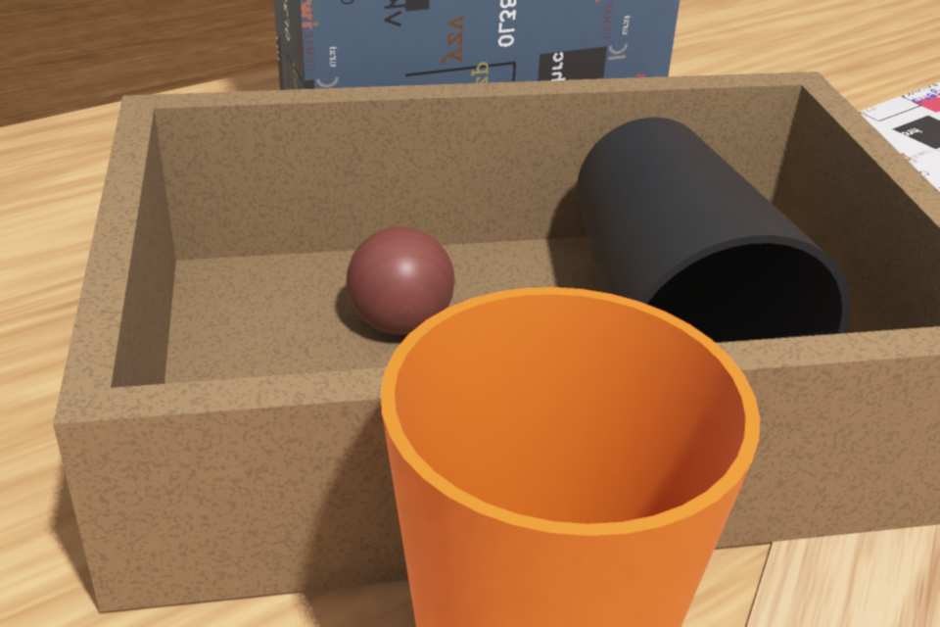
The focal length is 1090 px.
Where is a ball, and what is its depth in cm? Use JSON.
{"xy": [399, 279], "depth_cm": 41.1}
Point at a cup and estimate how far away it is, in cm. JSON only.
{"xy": [691, 215], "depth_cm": 37.2}
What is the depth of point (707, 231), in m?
0.360
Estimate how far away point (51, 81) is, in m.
2.774
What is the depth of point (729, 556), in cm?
35.6
